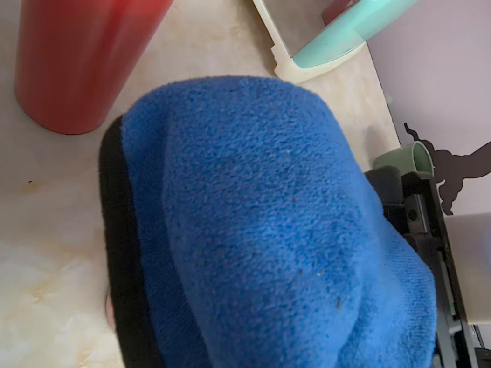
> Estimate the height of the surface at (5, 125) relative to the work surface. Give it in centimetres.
0.0 cm
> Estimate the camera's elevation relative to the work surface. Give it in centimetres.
30.0 cm
